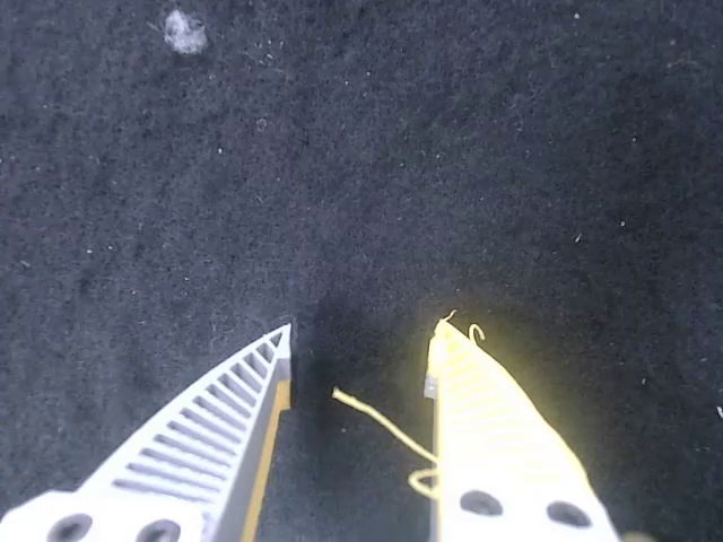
Distance of the point at <609, 494> from the lens?
1. 13.8 cm
2. 24.9 cm
1
what is distance of the point at <576, 256> to the camera
1. 14.2 cm
2. 27.1 cm
1
Find the distance between the point at <456, 63> and the camera.
1. 23.3 cm
2. 14.5 cm
2
What depth does the camera see the point at <440, 46> at?
1. 8.5 cm
2. 14.5 cm
2
distance the point at <440, 46> and the point at <332, 313>
1. 8.1 cm
2. 5.4 cm
1
Please report the distance between the lens and the point at <332, 313>.
1. 8.1 cm
2. 14.2 cm
2
